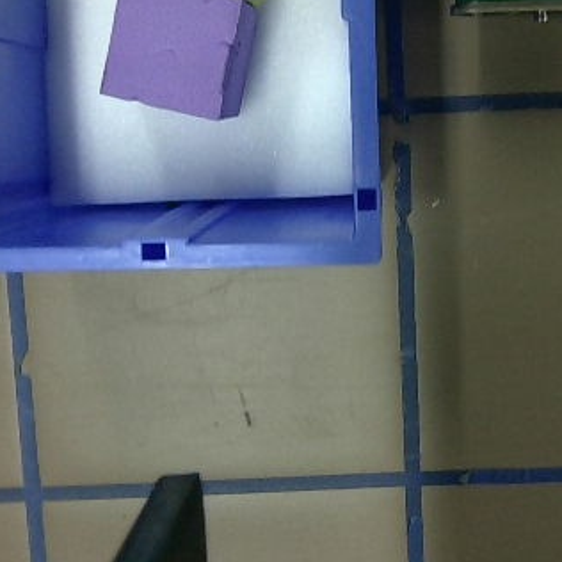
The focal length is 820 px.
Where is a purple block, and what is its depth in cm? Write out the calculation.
Pixel: (180, 43)
Edge pixels: (112, 34), (248, 62)
Size in the image = sqrt((248 - 112)**2 + (62 - 34)**2) = 139 px
Actual size ~ 6.6 cm
Depth = focal length * actual size / size in the image = 820 * 6.6 / 139 = 38.9 cm
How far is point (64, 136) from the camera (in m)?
0.44
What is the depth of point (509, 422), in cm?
48.8
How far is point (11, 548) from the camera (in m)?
0.50
